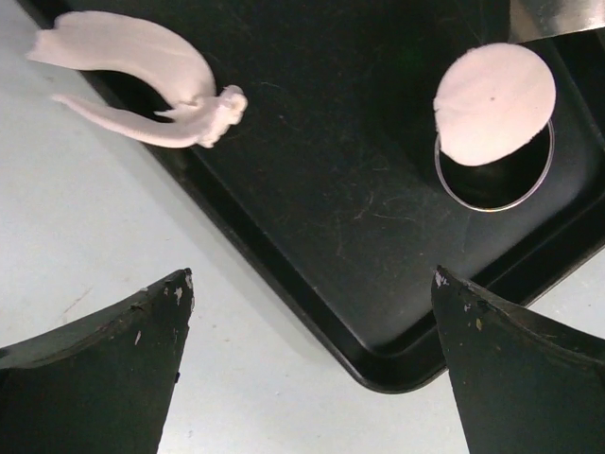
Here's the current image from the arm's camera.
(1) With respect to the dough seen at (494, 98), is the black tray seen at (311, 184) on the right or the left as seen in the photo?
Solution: left
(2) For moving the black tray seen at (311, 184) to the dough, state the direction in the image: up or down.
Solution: up
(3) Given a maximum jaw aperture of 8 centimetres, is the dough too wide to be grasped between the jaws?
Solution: no
